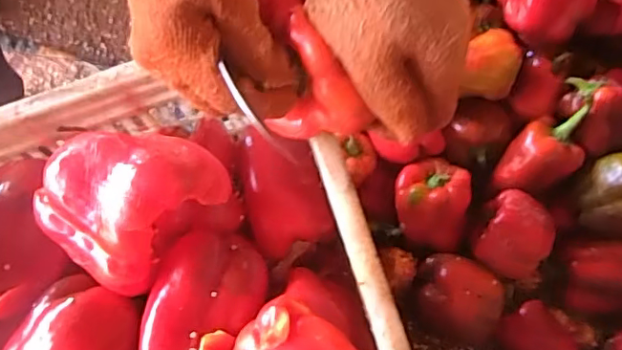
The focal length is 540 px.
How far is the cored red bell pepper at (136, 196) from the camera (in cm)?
40.4
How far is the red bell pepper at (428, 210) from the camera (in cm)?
65.8
